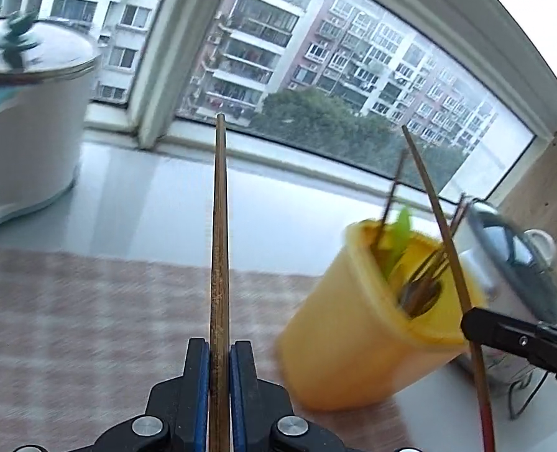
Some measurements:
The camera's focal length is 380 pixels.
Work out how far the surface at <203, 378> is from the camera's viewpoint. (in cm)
9.4 centimetres.
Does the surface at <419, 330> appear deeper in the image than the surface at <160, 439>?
Yes.
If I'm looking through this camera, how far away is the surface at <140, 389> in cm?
24.8 centimetres.
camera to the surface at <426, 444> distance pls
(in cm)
34.0 centimetres.
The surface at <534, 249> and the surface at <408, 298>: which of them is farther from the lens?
The surface at <534, 249>.
